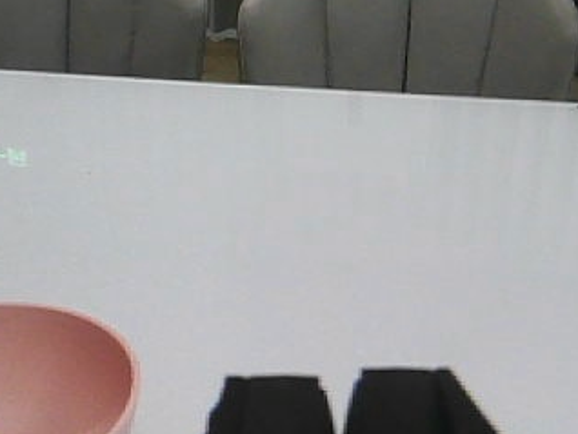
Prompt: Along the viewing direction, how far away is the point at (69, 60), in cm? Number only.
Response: 133.5

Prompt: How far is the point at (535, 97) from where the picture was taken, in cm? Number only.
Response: 114.9

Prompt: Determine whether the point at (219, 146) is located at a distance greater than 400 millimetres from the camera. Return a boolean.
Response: True

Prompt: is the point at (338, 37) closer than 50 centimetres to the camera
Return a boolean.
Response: False

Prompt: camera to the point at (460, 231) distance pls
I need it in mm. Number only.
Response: 606

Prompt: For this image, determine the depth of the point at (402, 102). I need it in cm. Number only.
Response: 86.7

